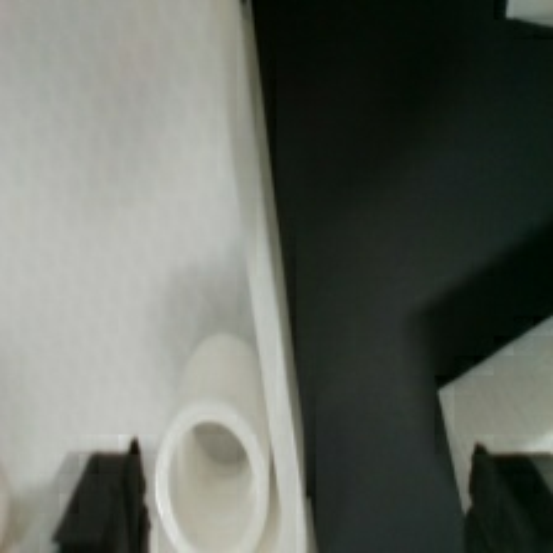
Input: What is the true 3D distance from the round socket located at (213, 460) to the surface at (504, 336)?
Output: 0.105 m
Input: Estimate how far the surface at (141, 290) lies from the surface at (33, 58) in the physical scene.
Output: 0.052 m
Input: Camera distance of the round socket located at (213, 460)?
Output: 0.142 m
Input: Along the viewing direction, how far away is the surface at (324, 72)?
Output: 0.121 m
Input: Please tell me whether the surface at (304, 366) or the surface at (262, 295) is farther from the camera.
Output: The surface at (304, 366)
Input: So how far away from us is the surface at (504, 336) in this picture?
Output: 0.135 m
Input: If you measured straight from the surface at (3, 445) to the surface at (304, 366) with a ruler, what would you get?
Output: 0.113 m
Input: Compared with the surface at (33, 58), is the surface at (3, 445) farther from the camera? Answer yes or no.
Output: Yes
